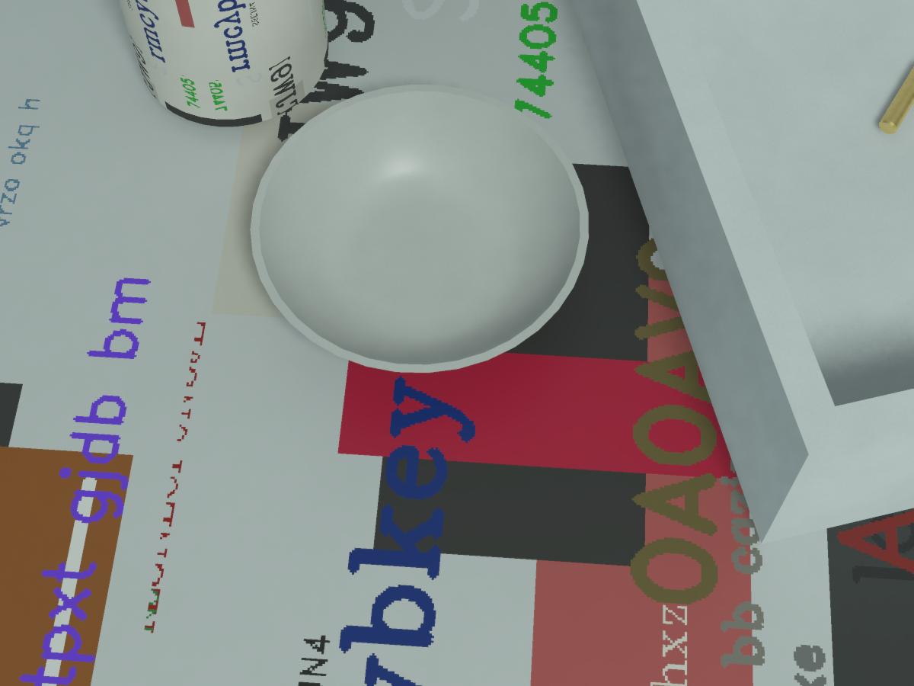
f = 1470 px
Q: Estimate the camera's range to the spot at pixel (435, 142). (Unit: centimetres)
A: 54.1
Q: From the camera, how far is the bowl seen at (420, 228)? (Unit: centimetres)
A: 53.6
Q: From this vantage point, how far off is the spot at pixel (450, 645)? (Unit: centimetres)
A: 46.9
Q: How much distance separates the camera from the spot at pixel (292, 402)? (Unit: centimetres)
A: 50.9
